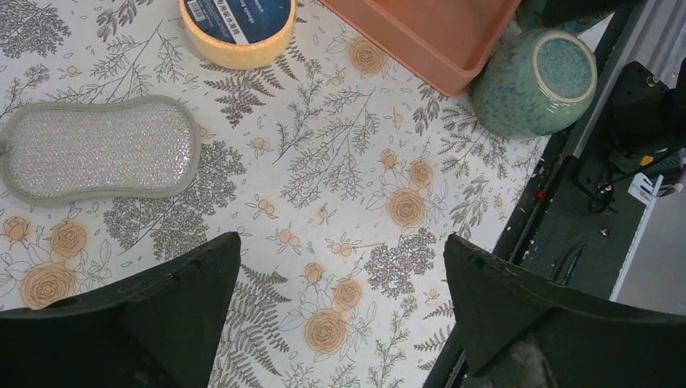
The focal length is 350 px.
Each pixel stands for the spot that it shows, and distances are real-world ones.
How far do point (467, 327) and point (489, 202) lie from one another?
0.971 feet

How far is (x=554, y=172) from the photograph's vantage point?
0.419 metres

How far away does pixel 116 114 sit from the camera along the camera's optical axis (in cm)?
30.0

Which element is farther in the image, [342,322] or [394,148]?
[394,148]

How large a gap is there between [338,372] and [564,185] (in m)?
0.331

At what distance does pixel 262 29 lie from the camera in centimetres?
31.6

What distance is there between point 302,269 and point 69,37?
0.995 ft

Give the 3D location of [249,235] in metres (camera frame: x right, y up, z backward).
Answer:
(-0.089, -0.036, -0.327)

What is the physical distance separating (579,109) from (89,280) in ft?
1.545

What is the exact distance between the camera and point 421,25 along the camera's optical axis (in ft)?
1.245

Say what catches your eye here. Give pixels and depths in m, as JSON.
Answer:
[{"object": "grey sponge", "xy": [101, 149], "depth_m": 0.293}]

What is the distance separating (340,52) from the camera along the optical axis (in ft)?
1.221

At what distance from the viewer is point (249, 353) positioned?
313 mm

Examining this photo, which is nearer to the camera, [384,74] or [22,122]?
[22,122]

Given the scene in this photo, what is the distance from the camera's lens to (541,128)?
344 millimetres

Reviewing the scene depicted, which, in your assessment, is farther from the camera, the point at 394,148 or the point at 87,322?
the point at 394,148

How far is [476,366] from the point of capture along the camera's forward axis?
110 mm

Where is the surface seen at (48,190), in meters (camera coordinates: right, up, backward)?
(-0.241, 0.006, -0.280)
